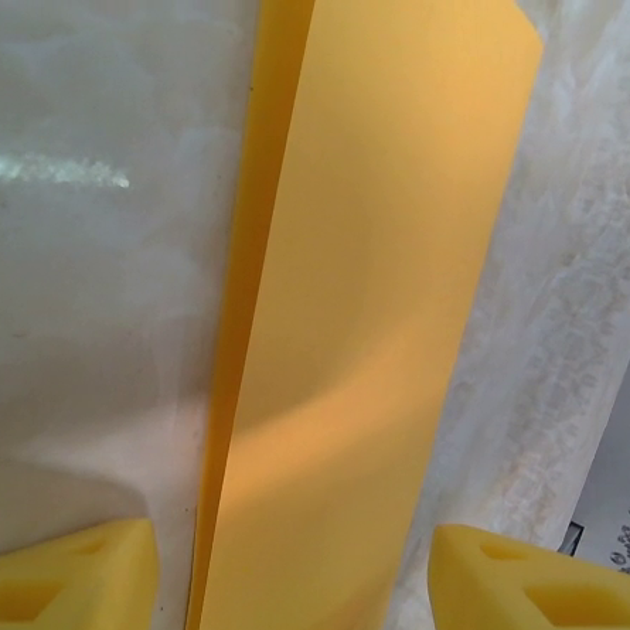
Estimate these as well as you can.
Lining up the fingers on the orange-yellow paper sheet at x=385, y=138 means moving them 0.02 meters right and 0.06 meters up.
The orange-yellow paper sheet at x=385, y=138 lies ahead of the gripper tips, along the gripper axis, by 0.05 meters.
